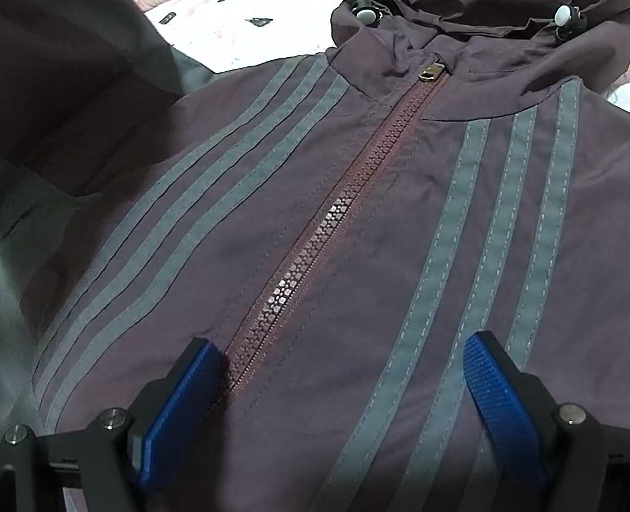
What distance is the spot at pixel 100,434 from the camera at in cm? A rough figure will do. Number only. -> 7
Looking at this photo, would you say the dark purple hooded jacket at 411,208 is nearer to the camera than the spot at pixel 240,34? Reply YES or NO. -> YES
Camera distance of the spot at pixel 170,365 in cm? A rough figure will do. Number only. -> 11
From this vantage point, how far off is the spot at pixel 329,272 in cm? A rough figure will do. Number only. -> 12
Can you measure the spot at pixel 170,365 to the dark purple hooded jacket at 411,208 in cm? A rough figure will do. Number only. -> 10
